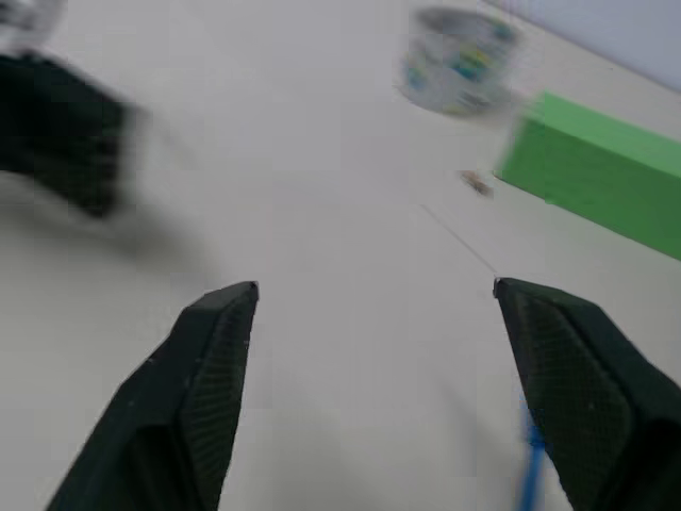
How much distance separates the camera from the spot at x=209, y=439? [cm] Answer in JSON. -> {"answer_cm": 6.7}
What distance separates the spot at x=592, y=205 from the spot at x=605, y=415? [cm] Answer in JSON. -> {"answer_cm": 26.7}
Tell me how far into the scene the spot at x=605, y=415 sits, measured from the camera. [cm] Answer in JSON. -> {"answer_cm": 6.3}
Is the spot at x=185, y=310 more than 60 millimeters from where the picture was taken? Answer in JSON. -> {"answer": true}
